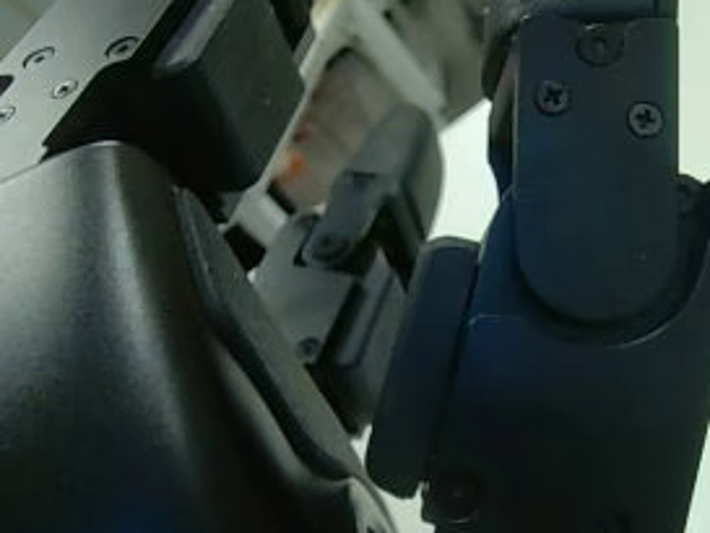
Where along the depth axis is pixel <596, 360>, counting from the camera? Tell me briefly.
I'd estimate 7.3 centimetres.

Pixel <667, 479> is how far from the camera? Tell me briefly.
I'd estimate 7.0 centimetres.

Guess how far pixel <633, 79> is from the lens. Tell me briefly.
7.6 centimetres.

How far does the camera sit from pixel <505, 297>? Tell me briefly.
The camera is 7.6 centimetres from pixel <505, 297>.

